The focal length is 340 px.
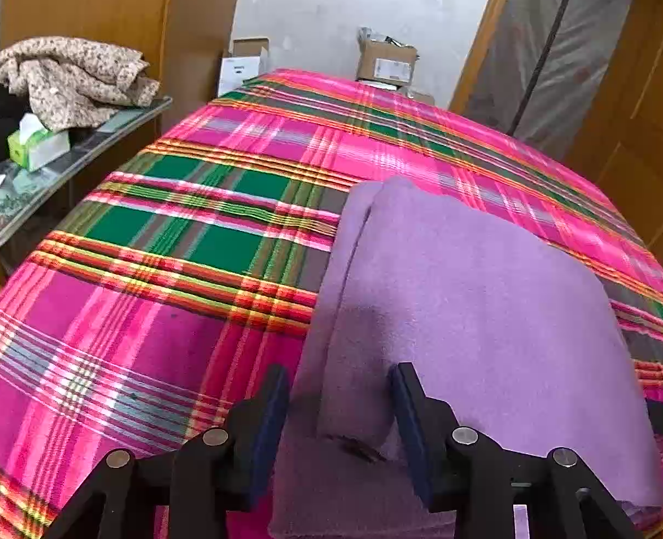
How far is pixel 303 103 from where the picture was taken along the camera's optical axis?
1.348ft

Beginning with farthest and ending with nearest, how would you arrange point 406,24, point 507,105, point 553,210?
1. point 507,105
2. point 406,24
3. point 553,210

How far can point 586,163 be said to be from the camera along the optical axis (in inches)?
51.63

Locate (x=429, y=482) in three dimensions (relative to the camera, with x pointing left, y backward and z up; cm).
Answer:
(-2.2, -6.3, -4.8)

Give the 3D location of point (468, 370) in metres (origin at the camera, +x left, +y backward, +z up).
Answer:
(-0.057, -0.129, -0.042)

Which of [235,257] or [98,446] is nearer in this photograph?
[98,446]

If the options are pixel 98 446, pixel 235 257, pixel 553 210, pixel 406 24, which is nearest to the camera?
pixel 98 446

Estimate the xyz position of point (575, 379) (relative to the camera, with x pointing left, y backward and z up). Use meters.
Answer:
(-0.131, -0.140, -0.058)

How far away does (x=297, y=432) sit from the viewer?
10.8 cm

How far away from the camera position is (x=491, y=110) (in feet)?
4.806

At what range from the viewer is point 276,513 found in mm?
88

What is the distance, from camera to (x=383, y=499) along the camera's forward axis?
0.092 metres

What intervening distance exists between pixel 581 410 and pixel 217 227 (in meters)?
0.235

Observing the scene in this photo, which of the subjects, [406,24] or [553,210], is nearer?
[553,210]

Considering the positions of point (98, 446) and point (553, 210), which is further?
point (553, 210)

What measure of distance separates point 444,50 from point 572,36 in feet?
2.743

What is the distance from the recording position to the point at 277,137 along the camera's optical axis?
0.314m

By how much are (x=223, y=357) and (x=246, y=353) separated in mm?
11

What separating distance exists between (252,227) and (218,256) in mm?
34

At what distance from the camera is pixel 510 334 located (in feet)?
0.491

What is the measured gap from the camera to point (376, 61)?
1055 mm

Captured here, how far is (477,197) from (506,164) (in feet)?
0.609

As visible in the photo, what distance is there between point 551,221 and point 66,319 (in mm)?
453
